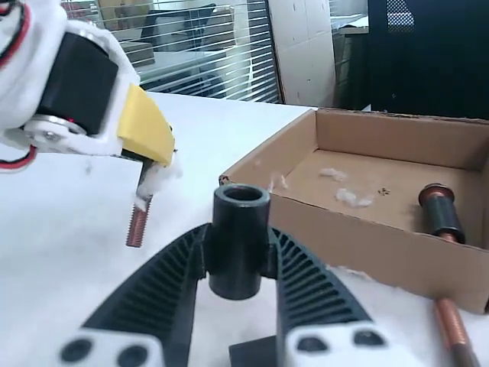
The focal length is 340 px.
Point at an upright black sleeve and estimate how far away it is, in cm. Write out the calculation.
Pixel: (241, 238)
Opposite edges: (234, 300), (238, 184)
Size in pixels = sqrt((238 - 234)^2 + (300 - 184)^2) = 116 px
Real size ≈ 4.2 cm
Distance = focal length * real size / size in pixels = 340 * 4.2 / 116 = 12.3 cm
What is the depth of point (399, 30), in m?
0.558
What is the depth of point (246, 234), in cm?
11.6
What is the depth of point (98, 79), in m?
0.126
